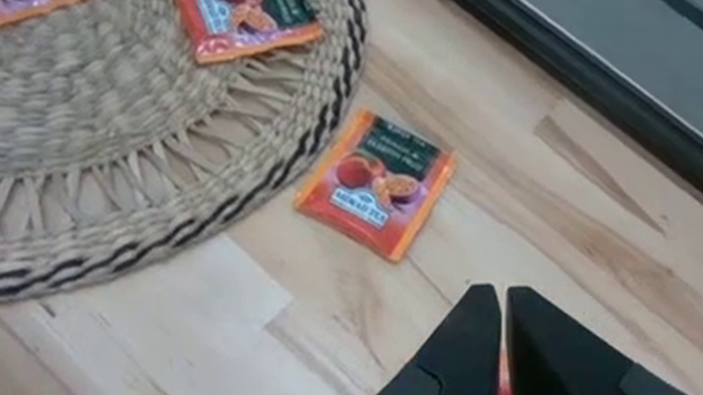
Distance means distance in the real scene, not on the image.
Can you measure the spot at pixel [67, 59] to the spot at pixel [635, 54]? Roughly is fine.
Approx. 164cm.
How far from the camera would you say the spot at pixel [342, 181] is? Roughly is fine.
Approx. 35cm.
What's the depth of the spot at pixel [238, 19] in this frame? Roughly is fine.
Approx. 38cm.
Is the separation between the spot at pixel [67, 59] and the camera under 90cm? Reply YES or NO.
YES.
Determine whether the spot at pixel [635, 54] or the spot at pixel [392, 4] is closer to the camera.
The spot at pixel [392, 4].
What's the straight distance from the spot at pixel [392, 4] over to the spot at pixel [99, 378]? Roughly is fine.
Approx. 28cm.
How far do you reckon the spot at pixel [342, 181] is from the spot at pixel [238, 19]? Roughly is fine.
Approx. 12cm.
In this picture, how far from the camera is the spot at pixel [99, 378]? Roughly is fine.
Approx. 29cm.
